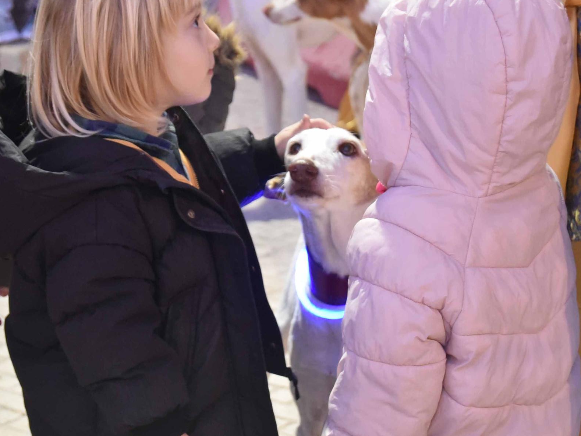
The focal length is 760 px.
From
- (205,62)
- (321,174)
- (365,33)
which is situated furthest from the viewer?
(365,33)

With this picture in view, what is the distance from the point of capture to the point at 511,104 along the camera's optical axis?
1386 millimetres

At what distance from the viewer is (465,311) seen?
4.70 feet

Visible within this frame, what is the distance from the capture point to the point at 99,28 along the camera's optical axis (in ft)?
5.15

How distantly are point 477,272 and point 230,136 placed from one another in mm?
942

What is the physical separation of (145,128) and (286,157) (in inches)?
20.4

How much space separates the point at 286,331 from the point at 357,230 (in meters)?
1.00

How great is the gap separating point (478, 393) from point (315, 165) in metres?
0.78

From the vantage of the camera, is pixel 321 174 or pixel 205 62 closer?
pixel 205 62

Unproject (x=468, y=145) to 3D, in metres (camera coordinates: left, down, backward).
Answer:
(-0.33, -0.13, -1.41)

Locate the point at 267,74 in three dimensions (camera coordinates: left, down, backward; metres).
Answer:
(0.16, -1.02, -5.38)

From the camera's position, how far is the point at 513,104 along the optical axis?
139cm

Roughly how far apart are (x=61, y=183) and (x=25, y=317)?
36cm

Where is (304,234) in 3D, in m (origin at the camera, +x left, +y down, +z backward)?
(-0.04, 0.05, -2.19)

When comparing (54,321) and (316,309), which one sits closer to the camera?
(54,321)

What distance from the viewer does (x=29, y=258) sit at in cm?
152

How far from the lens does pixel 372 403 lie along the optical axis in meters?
1.44

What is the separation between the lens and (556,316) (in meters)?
1.60

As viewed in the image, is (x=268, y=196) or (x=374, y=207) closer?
(x=374, y=207)

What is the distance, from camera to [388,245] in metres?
1.44

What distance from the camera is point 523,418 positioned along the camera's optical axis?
155 centimetres

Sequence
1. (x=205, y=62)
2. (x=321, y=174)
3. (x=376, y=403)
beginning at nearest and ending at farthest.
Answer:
(x=376, y=403)
(x=205, y=62)
(x=321, y=174)

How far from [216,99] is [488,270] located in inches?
62.8
